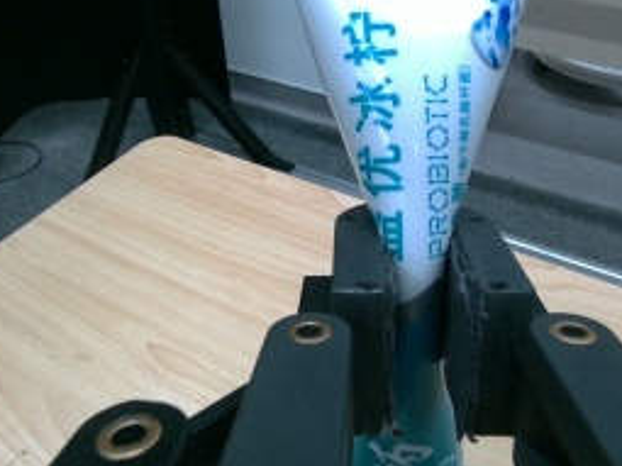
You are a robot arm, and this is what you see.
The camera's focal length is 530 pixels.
> Say which is more distant from the camera: pixel <484, 101> or pixel <150, 89>.
I'd go with pixel <150, 89>.
> Distance from camera to pixel <303, 269> minus distance to pixel <486, 235>: what is it?
Roughly 28.8 cm.
> How far from pixel <484, 101> is pixel <311, 315>?
It's about 4.0 cm.
